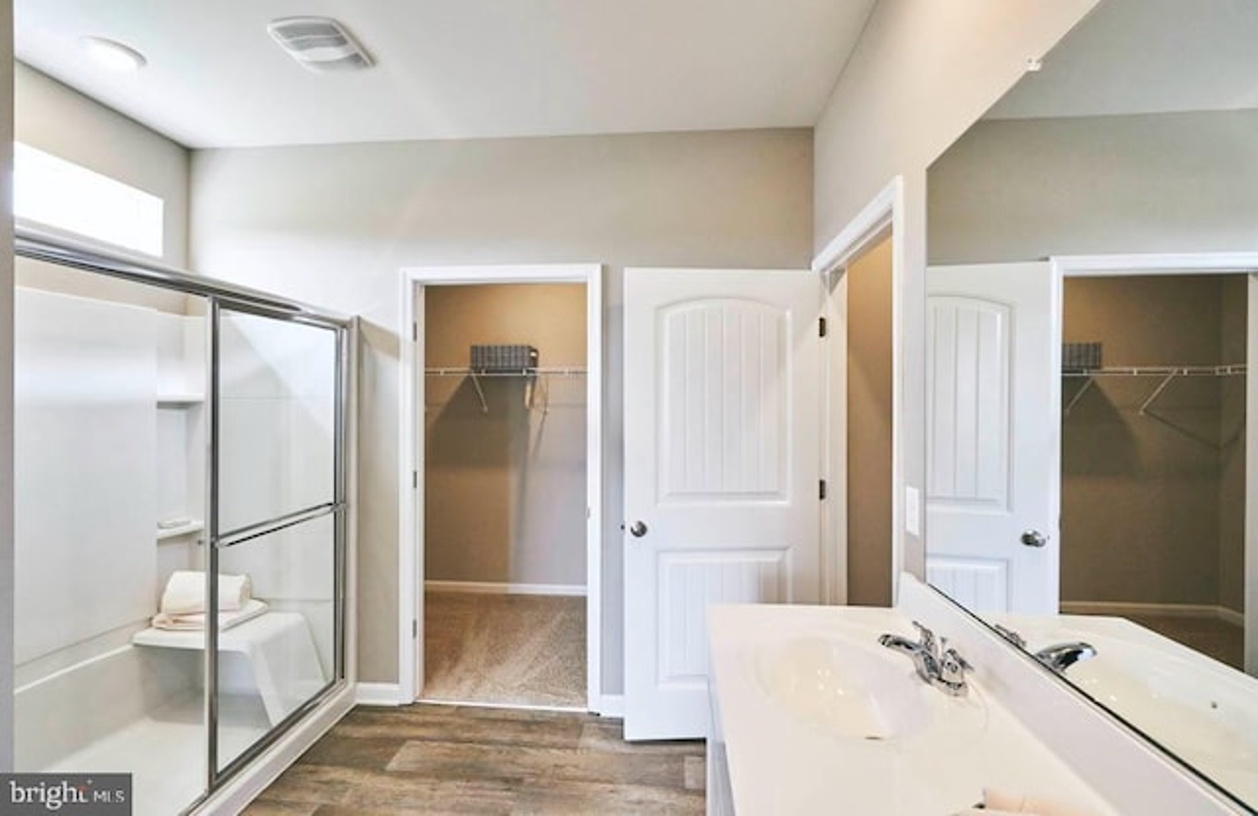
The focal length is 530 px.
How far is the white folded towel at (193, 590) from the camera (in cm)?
218.2
